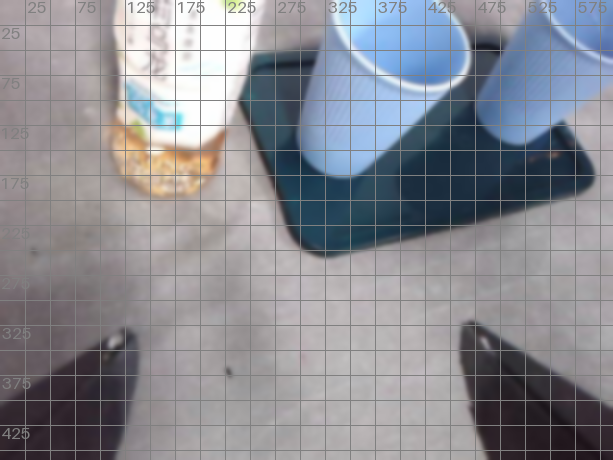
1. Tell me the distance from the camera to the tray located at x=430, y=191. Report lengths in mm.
approx. 406 mm
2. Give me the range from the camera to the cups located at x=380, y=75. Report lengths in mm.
approx. 291 mm
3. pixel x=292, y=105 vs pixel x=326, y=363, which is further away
pixel x=292, y=105
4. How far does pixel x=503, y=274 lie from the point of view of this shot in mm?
approx. 398 mm
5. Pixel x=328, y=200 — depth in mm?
approx. 375 mm
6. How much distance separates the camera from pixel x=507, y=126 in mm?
approx. 439 mm
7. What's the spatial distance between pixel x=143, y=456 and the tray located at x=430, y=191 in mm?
approx. 248 mm
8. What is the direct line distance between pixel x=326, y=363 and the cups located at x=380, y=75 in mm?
approx. 162 mm
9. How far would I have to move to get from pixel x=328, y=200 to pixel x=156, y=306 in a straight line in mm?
approx. 128 mm
